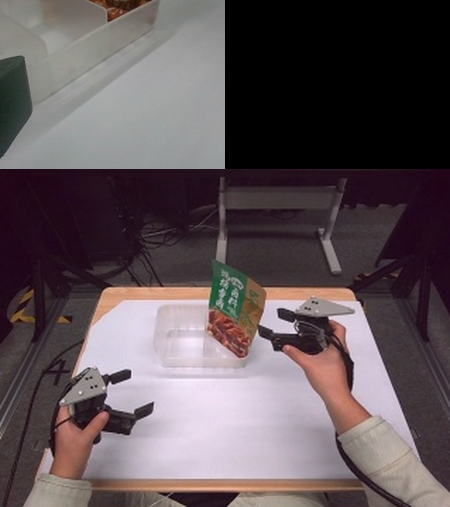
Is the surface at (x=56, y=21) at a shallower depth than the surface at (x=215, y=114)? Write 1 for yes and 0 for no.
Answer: 0
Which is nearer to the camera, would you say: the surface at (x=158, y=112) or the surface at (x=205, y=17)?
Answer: surface at (x=158, y=112)
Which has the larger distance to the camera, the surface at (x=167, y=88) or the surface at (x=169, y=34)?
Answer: surface at (x=169, y=34)
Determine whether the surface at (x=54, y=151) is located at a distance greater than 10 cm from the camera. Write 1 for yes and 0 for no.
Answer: 1
